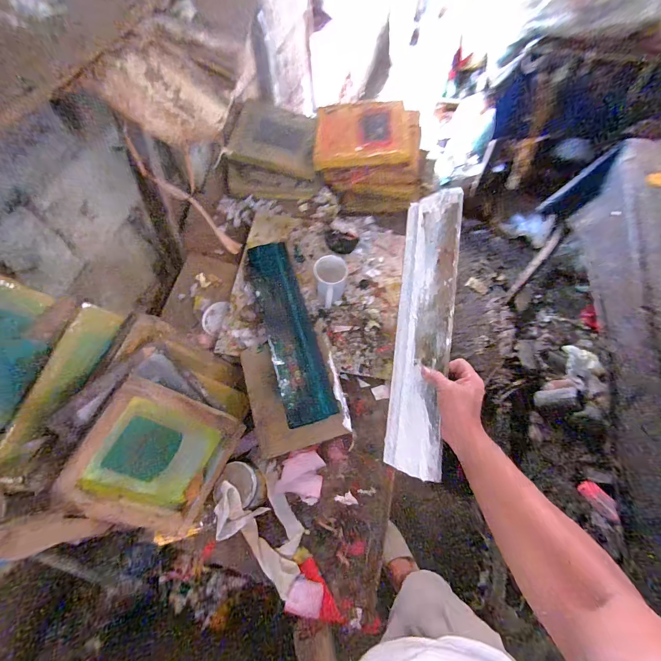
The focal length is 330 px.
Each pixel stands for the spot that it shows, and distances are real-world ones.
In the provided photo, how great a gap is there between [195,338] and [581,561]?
0.815 m

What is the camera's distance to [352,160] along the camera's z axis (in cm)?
88.7

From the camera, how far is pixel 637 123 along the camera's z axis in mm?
1218

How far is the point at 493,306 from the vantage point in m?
1.622

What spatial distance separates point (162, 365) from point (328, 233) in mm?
574

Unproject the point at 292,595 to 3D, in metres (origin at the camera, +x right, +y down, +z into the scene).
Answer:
(-0.073, 0.505, 0.626)

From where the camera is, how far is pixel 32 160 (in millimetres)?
654

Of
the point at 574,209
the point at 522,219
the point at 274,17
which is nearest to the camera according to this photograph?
the point at 574,209

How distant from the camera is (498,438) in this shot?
4.929ft

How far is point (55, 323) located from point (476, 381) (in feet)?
2.670

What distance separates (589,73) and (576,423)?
1339mm

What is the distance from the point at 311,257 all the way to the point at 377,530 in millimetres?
687

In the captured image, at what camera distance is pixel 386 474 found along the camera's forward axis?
0.710 meters

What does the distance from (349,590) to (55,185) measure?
3.389 ft

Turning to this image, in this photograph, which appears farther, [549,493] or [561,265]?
[561,265]

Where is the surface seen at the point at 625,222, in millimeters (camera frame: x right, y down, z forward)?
(724, -265, 806)

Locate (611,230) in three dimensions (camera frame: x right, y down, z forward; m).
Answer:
(0.734, -0.262, 0.858)

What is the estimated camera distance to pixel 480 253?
1.676 meters

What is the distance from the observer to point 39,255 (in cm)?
74.2

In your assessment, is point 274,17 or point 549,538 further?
point 274,17

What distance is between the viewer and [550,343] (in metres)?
1.621

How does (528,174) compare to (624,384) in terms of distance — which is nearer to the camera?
(624,384)

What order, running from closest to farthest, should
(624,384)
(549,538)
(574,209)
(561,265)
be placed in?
(549,538) < (624,384) < (574,209) < (561,265)
